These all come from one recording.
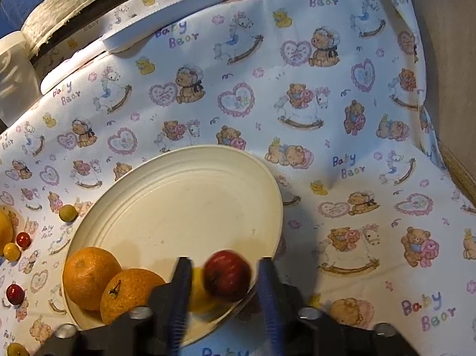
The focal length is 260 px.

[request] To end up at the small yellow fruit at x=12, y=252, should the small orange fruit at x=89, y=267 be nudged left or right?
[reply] left
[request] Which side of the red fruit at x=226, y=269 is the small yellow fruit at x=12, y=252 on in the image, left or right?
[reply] left
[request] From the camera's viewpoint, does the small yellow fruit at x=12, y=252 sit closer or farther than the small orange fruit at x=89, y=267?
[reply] farther
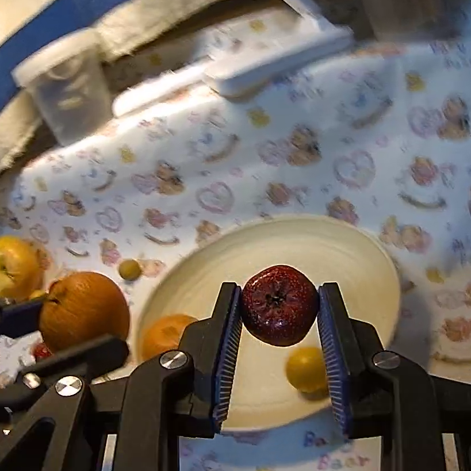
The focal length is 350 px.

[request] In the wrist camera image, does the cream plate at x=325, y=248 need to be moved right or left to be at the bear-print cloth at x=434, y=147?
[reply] right
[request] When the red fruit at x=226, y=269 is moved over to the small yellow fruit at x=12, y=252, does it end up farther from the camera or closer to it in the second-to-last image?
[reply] farther
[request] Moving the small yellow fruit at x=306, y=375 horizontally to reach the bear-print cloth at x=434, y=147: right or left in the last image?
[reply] right
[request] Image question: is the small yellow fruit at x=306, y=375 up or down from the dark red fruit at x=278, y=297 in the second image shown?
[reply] down
